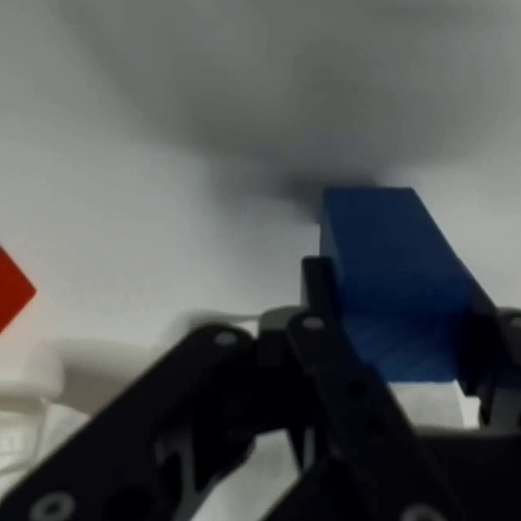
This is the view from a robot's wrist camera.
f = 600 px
The blue block at (406, 282) width?
Approx. 3.3 centimetres.
What distance separates the blue block at (406, 282) from the camera?
Approx. 13.7 centimetres.
